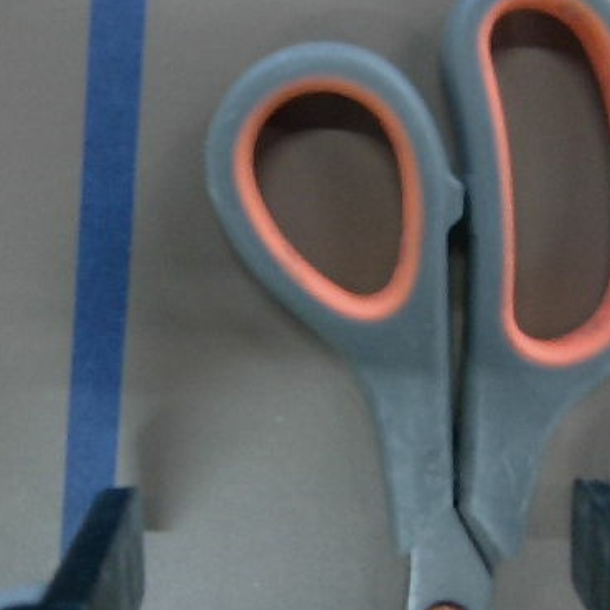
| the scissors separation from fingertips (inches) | 1.2 |
